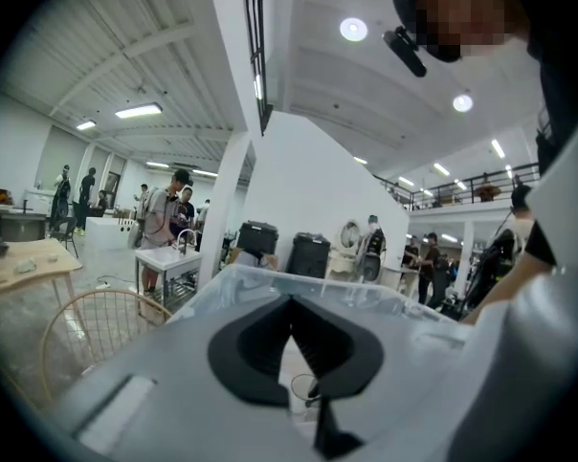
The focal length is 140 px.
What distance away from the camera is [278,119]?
9.184 ft

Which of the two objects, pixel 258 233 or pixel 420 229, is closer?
pixel 258 233

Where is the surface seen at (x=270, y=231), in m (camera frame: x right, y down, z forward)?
(-0.270, 0.000, 2.068)

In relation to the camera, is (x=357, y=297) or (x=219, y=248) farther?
(x=219, y=248)

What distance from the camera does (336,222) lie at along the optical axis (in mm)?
2945

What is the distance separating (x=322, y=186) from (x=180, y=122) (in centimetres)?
316.5

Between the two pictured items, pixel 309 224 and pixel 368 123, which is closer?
pixel 309 224

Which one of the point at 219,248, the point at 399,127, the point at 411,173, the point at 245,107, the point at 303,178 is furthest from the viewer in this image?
the point at 411,173

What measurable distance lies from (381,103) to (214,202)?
240.88 inches

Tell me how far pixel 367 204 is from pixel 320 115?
15.305ft

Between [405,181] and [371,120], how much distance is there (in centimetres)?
507.7

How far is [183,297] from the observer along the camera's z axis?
1779 mm

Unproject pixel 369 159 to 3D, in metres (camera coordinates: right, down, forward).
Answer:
(4.460, -3.911, 6.791)

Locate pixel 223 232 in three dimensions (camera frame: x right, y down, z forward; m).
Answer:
(-0.950, 0.032, 1.981)

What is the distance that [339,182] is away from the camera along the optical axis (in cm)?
293.8

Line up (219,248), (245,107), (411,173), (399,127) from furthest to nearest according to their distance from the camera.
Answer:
(411,173) > (399,127) > (219,248) > (245,107)

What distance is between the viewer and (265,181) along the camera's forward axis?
9.039 ft

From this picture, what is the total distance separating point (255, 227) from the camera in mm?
2018

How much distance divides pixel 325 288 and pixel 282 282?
0.158 m

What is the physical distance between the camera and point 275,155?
9.098 ft

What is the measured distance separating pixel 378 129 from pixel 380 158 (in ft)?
6.838

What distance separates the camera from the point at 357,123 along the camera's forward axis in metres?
4.827

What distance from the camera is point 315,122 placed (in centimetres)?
545.0
